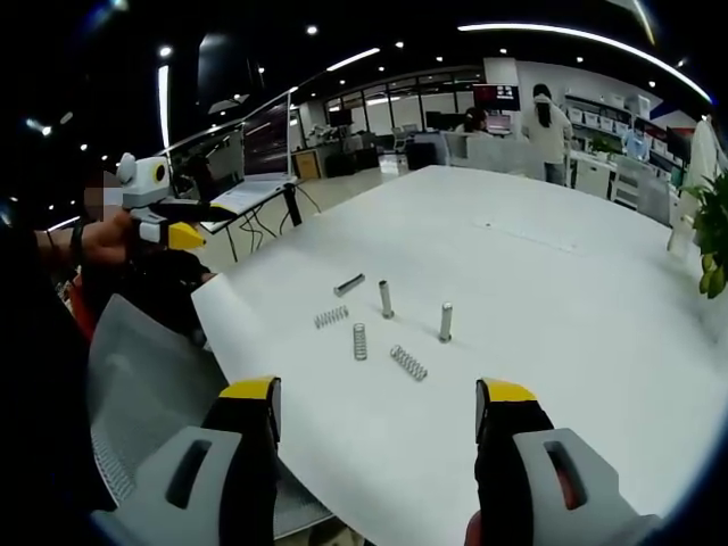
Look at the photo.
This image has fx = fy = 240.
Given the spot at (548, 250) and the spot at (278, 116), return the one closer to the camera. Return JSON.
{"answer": "spot at (548, 250)"}
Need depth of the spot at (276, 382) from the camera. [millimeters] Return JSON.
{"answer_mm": 96}
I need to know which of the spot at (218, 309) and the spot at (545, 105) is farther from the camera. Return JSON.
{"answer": "spot at (545, 105)"}
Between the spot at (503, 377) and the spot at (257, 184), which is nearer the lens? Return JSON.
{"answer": "spot at (503, 377)"}
